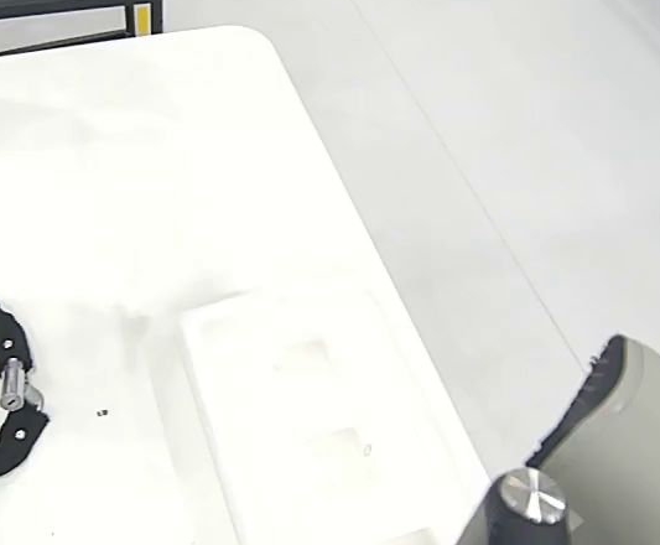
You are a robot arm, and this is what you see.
[request] What's the camera depth reading for pixel (178,524)?
[reply] Around 0.45m.
[request] If I'm looking through this camera, how far away is pixel (159,432)?
[reply] 0.49m.
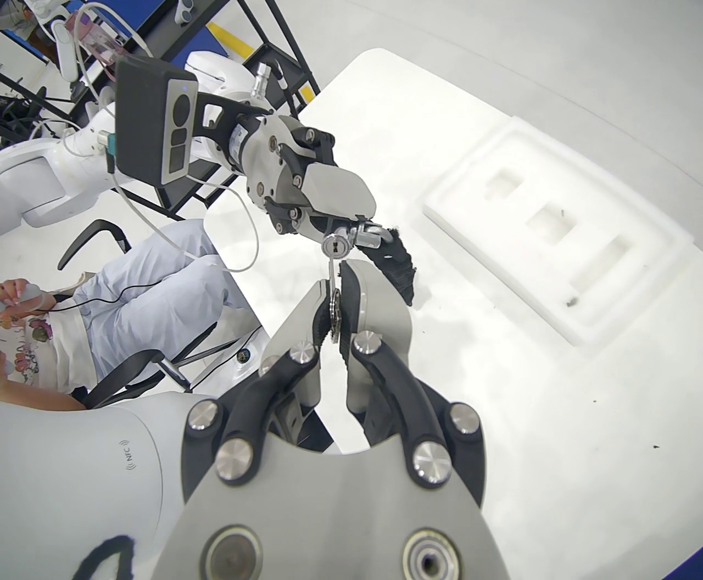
[request] What's the camera depth reading for the keyhole at pixel (335,248)?
[reply] Around 0.17m.
[request] If I'm looking through this camera, how far away is pixel (203,233)?
[reply] 0.80m.
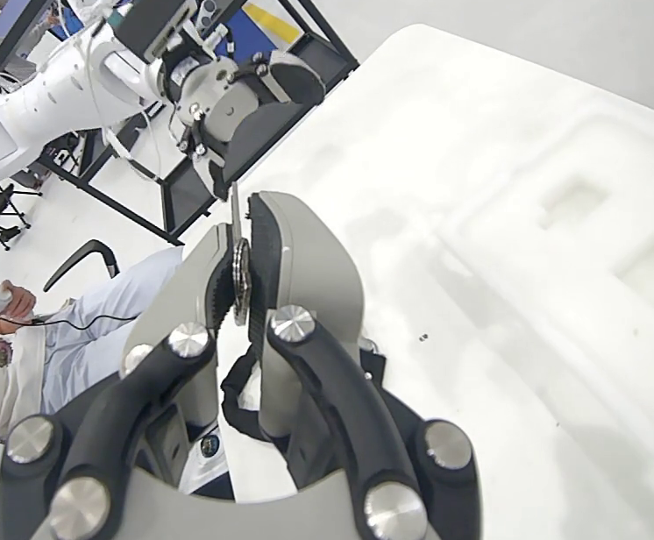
[request] What's the camera depth reading for pixel (582,213)?
[reply] Around 0.40m.
[request] If I'm looking through this camera, how far away is the black frame rack at pixel (231,4)?
[reply] 0.95m.
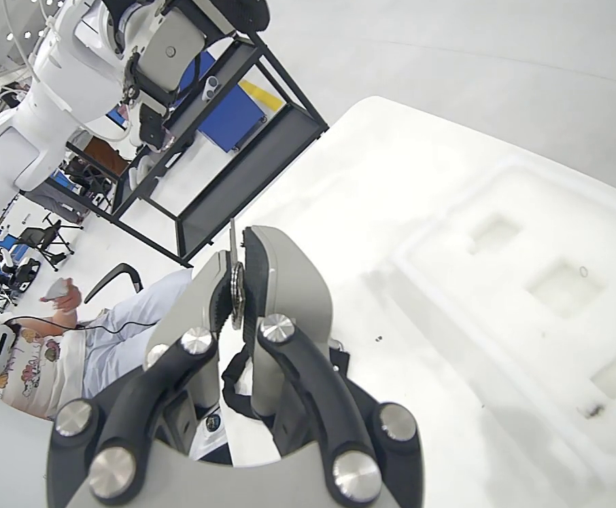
[request] What's the camera depth reading for pixel (56,395)?
[reply] Around 0.78m.
[request] If I'm looking through this camera, how far away is the key at pixel (233,267)?
[reply] 0.12m.
